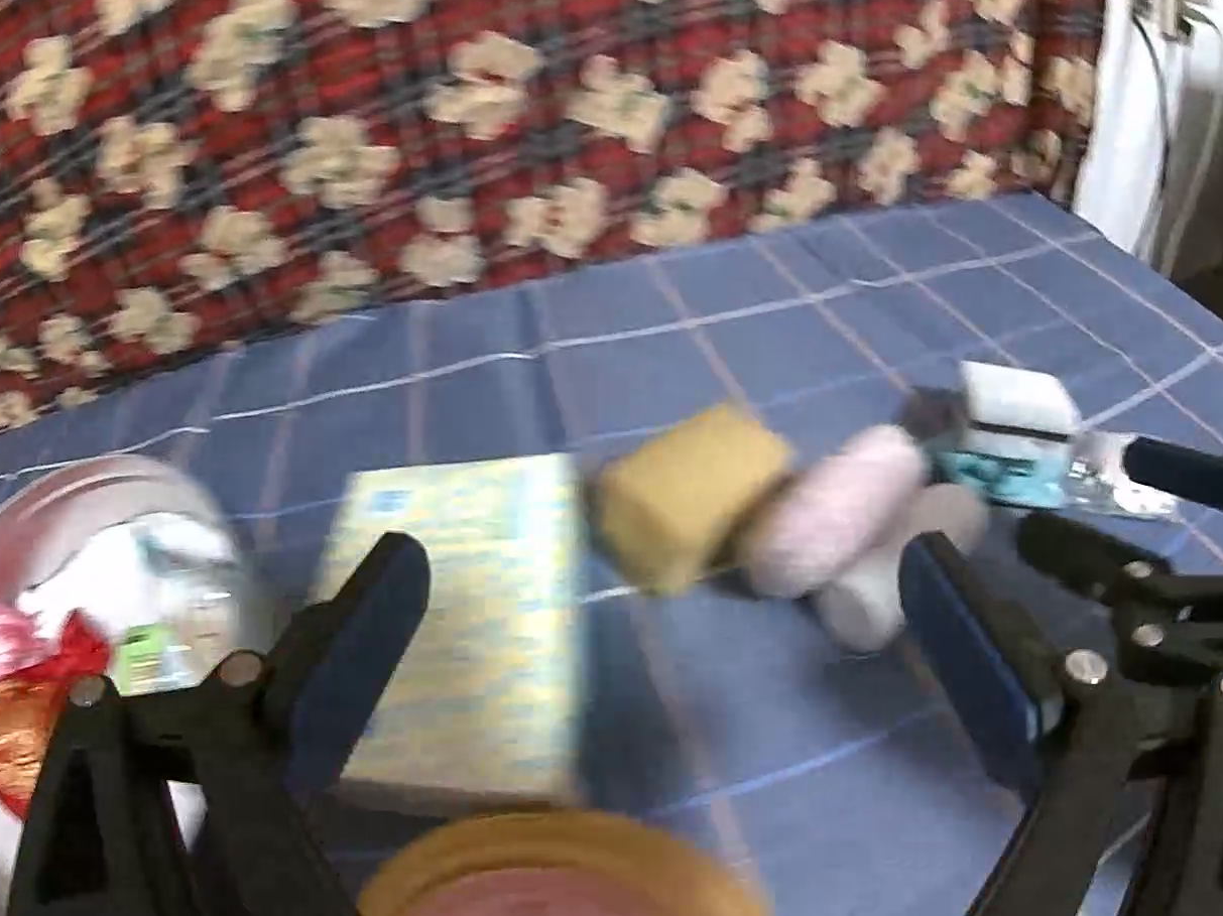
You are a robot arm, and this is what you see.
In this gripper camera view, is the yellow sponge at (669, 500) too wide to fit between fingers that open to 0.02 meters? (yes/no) yes
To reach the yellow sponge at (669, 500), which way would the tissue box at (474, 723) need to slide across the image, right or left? right
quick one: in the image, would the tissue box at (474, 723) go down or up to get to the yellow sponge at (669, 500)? up
